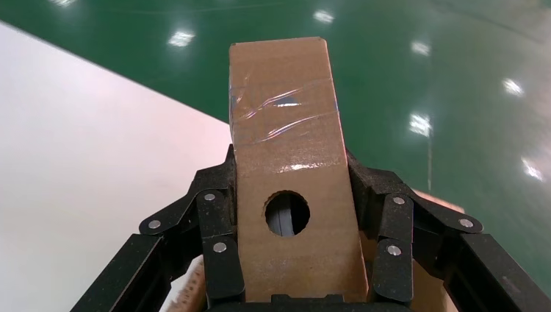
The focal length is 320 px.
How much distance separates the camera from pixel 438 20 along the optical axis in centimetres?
205.1

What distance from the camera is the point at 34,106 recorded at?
64.7cm

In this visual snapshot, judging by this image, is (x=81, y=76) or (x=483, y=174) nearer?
(x=81, y=76)

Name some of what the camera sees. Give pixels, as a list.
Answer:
- box [292,162]

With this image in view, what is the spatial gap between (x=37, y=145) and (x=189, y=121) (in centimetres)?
29.3

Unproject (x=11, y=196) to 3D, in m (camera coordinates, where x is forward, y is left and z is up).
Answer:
(0.550, 0.464, -0.071)

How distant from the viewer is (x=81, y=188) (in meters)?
0.585

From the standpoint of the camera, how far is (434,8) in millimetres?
2071

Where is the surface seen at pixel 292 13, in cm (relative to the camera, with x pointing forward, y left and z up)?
(188.7, -9.7, 84.4)

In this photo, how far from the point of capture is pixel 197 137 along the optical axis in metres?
0.689

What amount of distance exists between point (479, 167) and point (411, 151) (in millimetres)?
378

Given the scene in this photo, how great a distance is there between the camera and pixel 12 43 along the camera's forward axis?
0.716 m

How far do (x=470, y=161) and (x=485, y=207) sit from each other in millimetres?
253

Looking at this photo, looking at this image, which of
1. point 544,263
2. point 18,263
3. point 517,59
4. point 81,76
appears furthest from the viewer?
point 517,59

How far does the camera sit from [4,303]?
467 mm

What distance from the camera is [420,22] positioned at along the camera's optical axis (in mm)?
2055

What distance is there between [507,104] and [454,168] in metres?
0.651

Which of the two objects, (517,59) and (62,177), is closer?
(62,177)
